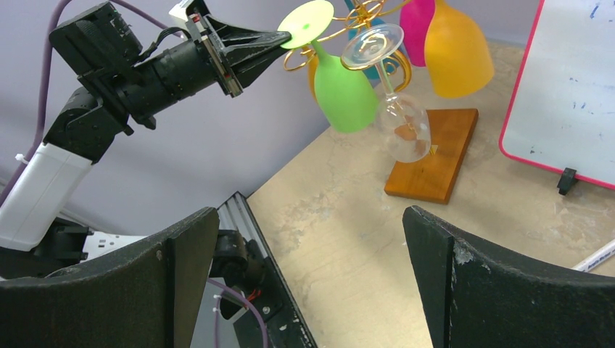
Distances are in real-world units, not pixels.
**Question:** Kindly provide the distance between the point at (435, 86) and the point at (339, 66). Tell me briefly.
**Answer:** Roughly 5.6 in in a straight line.

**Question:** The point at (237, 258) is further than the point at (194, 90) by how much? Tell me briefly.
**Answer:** Roughly 7.5 in.

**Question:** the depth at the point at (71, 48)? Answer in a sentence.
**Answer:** The camera is 12.5 in from the point at (71, 48).

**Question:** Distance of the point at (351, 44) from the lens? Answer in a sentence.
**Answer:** It's 14.1 in away.

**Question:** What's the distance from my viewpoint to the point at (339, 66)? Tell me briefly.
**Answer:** About 16.1 in from the camera.

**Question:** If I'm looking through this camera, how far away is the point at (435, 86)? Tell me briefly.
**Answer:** Close to 17.4 in.

